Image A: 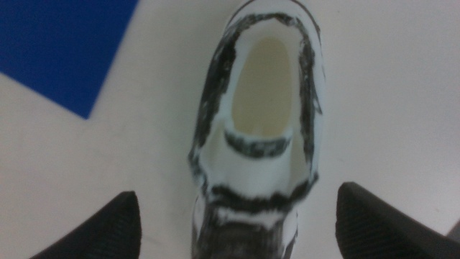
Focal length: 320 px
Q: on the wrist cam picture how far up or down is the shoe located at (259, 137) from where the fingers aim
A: 23 millimeters up
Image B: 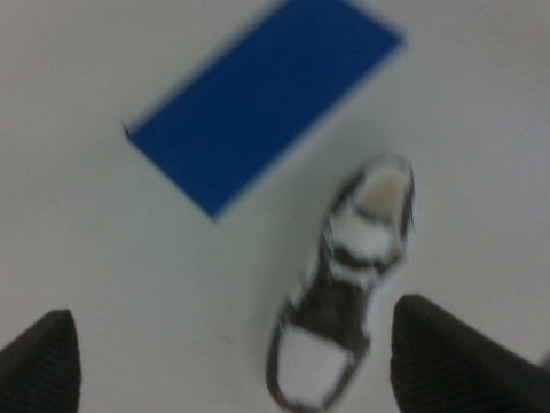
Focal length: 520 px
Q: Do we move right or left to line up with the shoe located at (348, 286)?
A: right
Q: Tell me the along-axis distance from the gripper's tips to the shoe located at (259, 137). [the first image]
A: 13 millimeters
